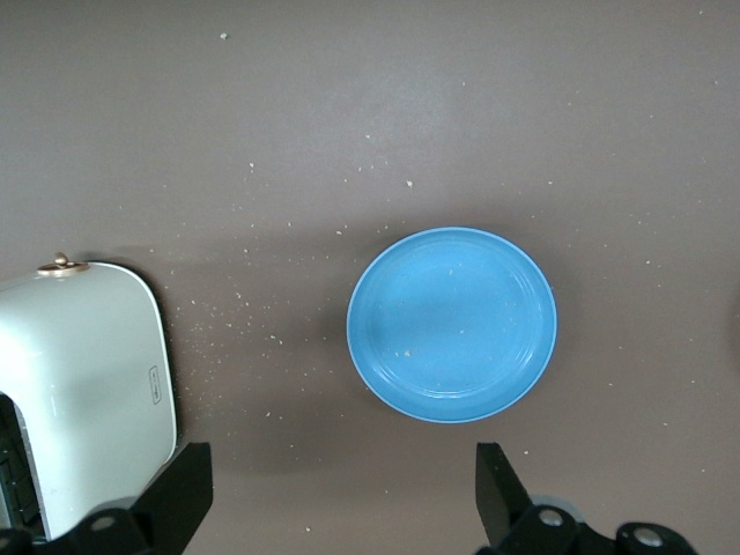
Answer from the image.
Would the toaster sit on the left once the photo is rotated through 180 degrees? Format: JSON
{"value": "no"}

Would a gripper starting at the right edge of the image have more or less risk of hitting the toaster than one at the left edge? Format: JSON
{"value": "less"}

